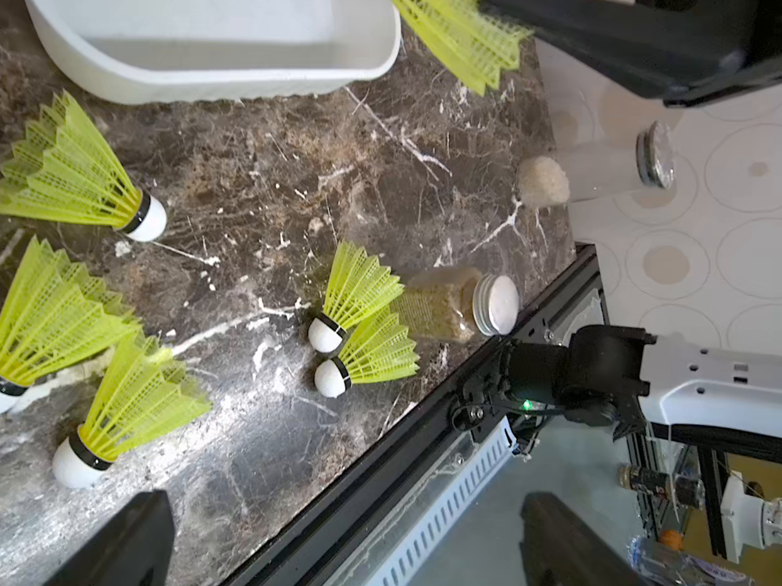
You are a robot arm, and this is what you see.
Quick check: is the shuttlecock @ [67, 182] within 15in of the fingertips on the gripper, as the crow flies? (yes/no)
Yes
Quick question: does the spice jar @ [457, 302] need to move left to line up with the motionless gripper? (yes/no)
Yes
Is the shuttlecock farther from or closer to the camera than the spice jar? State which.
Closer
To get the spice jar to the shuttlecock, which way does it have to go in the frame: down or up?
Up
